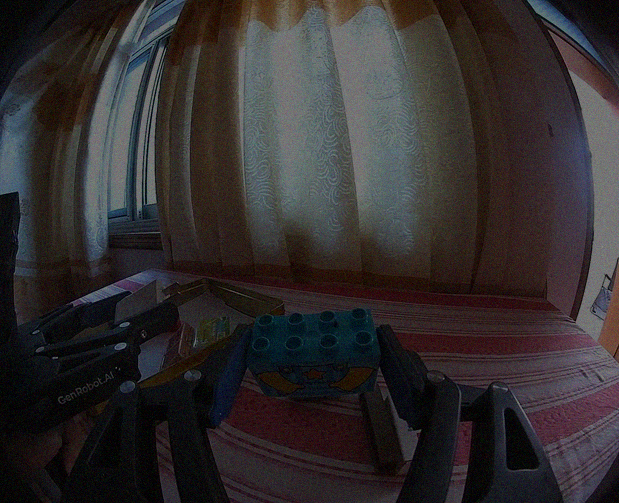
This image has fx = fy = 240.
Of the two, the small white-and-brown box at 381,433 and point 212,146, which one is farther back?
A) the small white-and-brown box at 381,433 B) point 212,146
B)

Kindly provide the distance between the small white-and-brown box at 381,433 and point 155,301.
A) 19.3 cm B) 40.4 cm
A)

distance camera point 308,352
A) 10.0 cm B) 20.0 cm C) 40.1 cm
A)

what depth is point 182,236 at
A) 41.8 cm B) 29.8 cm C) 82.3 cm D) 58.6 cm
D)

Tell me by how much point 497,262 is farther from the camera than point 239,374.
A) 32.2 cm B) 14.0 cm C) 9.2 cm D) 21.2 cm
A)

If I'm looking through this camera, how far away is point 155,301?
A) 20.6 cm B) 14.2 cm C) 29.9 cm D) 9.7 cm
B)

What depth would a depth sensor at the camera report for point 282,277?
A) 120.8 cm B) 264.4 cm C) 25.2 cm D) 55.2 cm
D)

